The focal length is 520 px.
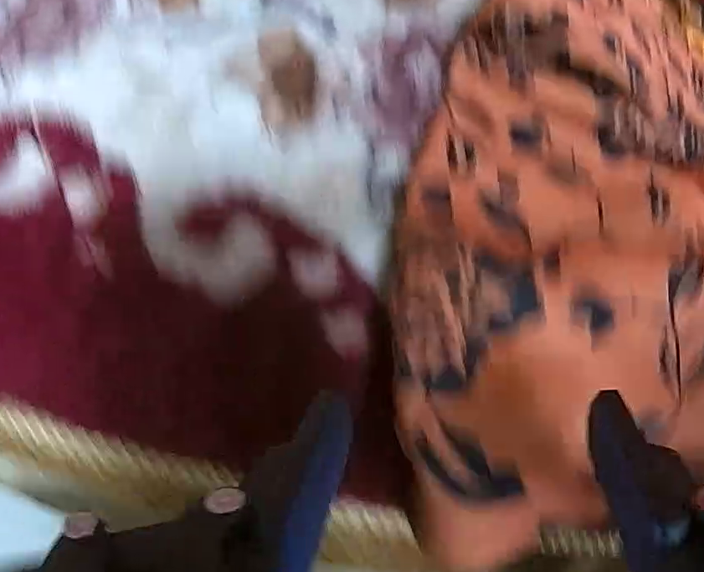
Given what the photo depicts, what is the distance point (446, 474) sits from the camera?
0.16 metres

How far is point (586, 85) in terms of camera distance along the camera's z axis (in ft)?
0.79

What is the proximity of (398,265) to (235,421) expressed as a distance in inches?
3.55

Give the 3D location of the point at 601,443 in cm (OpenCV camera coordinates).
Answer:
(5.1, 3.4, 9.4)

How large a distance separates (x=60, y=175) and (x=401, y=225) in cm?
14.8

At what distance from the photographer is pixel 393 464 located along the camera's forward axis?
18.2cm

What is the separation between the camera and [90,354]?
167 millimetres

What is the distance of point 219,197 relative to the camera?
202mm

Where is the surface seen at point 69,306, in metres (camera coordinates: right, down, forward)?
(-0.106, 0.009, 0.170)

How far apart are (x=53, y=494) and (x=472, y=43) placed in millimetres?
292

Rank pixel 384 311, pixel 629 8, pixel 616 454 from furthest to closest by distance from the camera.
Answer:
pixel 629 8
pixel 384 311
pixel 616 454

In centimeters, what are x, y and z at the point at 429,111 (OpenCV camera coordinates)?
(3.8, -9.0, 25.2)

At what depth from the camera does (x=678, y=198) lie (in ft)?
0.72

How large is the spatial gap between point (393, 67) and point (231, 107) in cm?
9.5

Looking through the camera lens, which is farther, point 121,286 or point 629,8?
point 629,8

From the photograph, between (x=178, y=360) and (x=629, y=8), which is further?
(x=629, y=8)

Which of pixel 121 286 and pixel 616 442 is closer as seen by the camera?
pixel 616 442

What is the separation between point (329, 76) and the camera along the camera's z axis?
243 mm

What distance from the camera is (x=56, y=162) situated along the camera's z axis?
18.3 cm

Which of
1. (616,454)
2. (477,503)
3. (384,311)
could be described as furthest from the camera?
(384,311)

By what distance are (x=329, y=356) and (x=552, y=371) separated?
0.08 m

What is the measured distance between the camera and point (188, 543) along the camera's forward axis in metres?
0.07
